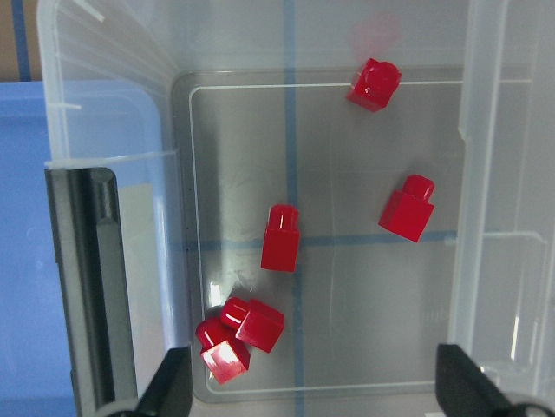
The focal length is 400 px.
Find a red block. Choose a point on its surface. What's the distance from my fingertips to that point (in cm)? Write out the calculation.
Where the fingertips would meet: pixel (311, 354), depth ≈ 16.0 cm
Red block: pixel (408, 212), depth ≈ 35.3 cm
Ahead = object depth - fingertip depth = 35.3 - 16.0 = 19.3 cm
Right of the fingertips ≈ 10.0 cm
Down from the fingertips ≈ -5.6 cm
Straight-line distance = √(ahead² + right² + down²) = √(19.3² + 10.0² + (-5.6)²) = 22.4 cm
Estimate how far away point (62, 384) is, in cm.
40.6
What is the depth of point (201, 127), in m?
0.370
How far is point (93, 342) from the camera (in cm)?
22.3
